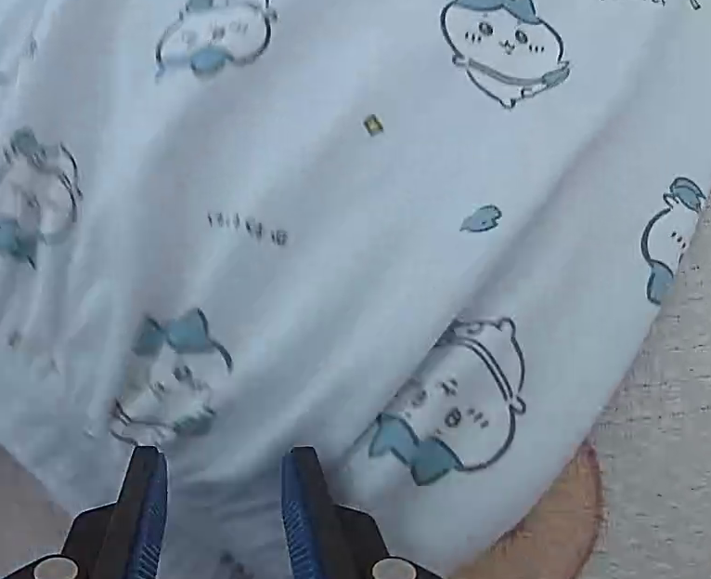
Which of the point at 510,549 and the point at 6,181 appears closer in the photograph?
the point at 510,549

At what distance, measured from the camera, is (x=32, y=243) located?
0.482 feet

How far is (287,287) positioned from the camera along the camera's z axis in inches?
5.41

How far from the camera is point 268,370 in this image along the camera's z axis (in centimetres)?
13.4

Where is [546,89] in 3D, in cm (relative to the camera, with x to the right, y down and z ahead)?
(5.4, -5.3, 14.3)

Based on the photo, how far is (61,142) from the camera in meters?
0.154

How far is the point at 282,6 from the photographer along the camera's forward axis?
0.151 meters

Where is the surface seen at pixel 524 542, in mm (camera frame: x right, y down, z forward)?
(43, 58, 124)

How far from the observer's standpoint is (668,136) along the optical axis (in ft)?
0.449

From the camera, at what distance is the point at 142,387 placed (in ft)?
0.446

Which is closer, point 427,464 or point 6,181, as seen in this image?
point 427,464

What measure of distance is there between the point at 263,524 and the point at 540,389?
7.3 centimetres

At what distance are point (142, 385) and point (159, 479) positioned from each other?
0.037m

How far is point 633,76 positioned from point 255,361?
0.130m

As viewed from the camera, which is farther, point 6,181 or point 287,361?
point 6,181

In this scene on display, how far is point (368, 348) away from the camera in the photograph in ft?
0.430

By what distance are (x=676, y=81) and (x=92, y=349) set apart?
0.181m

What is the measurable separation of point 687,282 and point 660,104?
48mm

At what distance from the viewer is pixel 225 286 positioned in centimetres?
14.0

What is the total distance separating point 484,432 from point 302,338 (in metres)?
0.048

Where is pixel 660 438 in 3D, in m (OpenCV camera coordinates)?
(0.079, 0.035, 0.126)
